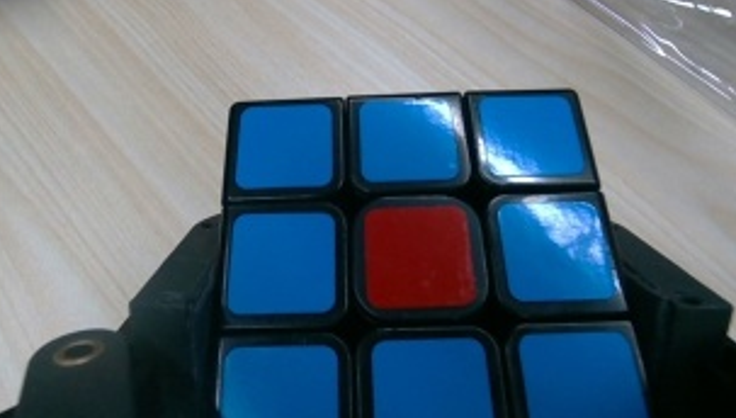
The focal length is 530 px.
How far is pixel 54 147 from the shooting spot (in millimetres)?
182

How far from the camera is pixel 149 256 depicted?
166 mm

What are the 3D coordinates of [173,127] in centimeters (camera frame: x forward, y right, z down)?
(18.9, -7.0, -2.9)

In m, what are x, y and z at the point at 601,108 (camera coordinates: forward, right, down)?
(0.202, 0.088, -0.038)

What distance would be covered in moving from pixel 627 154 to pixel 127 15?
202 millimetres

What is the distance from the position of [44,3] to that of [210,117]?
94mm

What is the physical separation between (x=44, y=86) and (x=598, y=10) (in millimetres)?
223

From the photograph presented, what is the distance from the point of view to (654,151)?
194 mm

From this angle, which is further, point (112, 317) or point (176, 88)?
point (176, 88)

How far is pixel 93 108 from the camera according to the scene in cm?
19.1

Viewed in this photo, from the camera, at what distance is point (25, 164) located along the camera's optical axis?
179mm

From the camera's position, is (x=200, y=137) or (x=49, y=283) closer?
(x=49, y=283)

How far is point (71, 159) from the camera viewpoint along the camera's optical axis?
18.1 centimetres

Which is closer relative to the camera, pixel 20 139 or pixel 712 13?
pixel 20 139

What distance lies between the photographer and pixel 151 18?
213mm

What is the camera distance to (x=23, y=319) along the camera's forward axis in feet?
0.508

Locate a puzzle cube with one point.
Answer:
(416, 285)

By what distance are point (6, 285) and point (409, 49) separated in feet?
0.536
